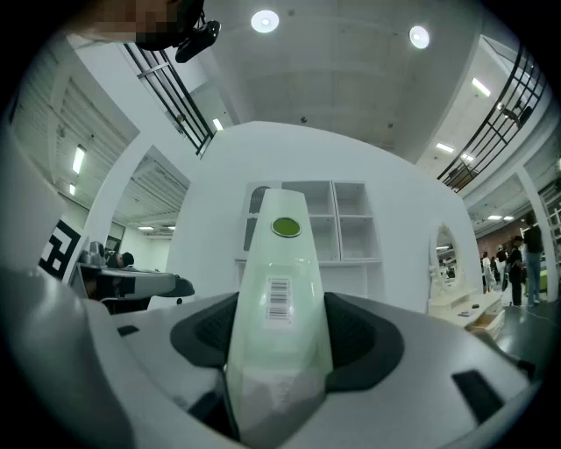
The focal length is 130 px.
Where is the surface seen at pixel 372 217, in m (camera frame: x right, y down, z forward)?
(0.652, -0.060, 0.864)

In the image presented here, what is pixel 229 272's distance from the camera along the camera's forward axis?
42.74 inches

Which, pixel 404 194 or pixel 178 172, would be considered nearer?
pixel 404 194

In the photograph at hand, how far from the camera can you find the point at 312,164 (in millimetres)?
1468

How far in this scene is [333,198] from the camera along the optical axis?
95.6cm

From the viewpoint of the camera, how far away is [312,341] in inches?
2.78

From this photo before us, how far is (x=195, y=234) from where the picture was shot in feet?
4.323

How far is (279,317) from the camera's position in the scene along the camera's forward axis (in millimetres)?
80

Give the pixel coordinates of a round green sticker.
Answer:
[285, 229]

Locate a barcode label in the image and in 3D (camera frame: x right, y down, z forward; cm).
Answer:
(278,301), at (-0.4, 5.5, 8.8)

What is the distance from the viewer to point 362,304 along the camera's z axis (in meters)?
0.071

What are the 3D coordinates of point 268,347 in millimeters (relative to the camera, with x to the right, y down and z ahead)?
(-9, 77, 65)

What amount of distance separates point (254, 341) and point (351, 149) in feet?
6.655

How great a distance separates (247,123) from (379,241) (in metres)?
2.919

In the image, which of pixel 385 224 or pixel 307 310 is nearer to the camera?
pixel 307 310

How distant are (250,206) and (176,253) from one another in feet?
3.641

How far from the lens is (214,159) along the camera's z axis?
1.835m

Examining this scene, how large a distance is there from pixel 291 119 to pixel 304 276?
5.514m

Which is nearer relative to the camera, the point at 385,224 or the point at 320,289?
the point at 320,289
